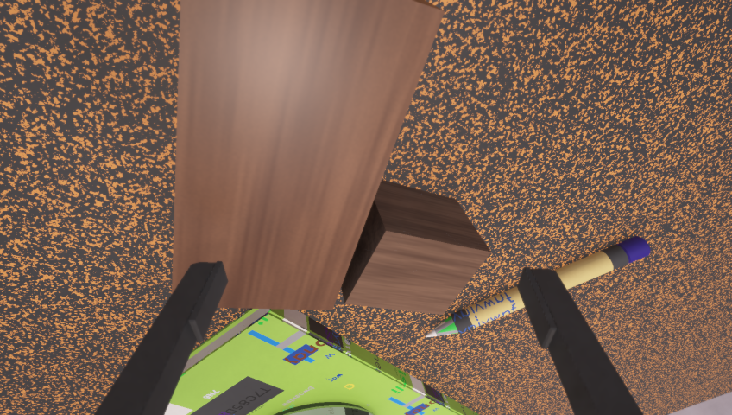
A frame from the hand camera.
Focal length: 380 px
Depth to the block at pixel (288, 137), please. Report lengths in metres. 0.086 m
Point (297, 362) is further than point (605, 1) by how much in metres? 0.063 m
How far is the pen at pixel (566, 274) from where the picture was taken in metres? 0.184 m
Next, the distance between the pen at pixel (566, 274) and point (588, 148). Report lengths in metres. 0.067 m
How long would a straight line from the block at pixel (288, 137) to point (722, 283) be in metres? 0.290 m
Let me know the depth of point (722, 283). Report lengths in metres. 0.238 m
